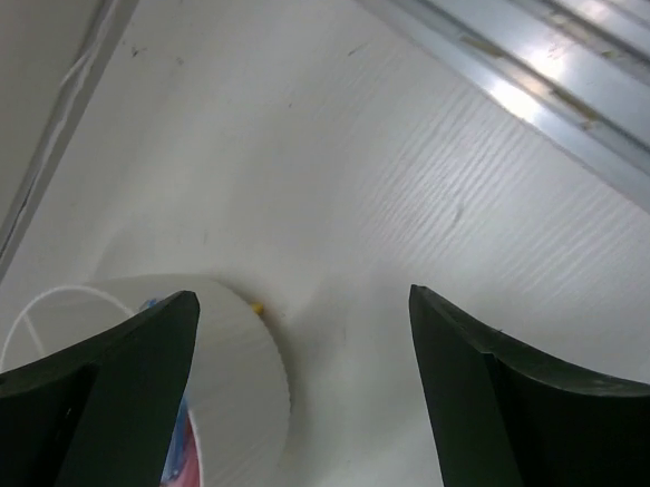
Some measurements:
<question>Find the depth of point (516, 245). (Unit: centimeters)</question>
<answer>20.9 centimeters</answer>
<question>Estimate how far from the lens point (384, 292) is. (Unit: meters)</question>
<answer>0.239 meters</answer>
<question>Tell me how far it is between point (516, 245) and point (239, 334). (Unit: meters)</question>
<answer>0.144 meters</answer>
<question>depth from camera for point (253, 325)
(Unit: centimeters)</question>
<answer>24.4 centimeters</answer>
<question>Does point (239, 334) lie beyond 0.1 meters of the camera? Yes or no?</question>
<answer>yes</answer>
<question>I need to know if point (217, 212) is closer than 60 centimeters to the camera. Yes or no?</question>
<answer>yes</answer>
